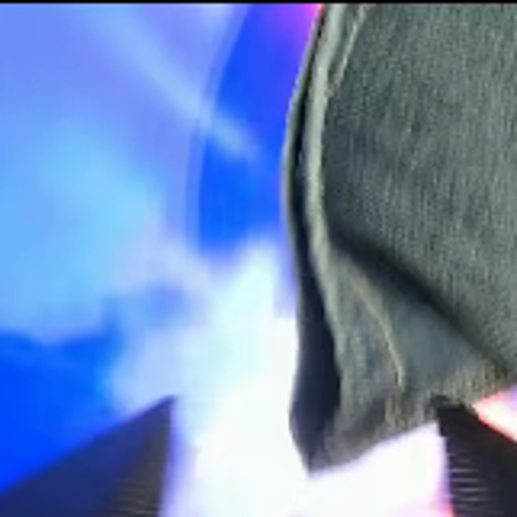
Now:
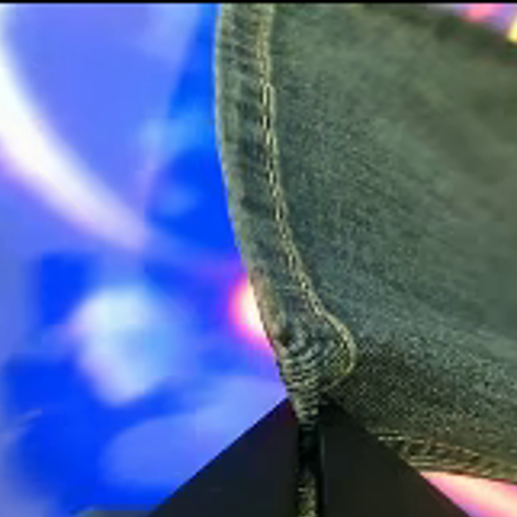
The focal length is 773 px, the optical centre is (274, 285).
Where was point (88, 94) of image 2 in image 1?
out of view
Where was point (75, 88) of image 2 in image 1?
out of view
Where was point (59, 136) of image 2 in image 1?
out of view
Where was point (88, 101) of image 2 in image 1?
out of view
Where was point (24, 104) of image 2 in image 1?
out of view
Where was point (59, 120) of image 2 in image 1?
out of view
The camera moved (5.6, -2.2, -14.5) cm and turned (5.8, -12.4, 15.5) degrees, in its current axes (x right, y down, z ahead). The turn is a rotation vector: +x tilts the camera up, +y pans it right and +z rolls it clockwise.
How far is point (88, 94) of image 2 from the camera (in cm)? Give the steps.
In image 1: out of view, so can't triangulate
Depth by eye ≈ 30.4 cm
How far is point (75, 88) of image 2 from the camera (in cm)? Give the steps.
In image 1: out of view, so can't triangulate
Depth by eye ≈ 30.3 cm
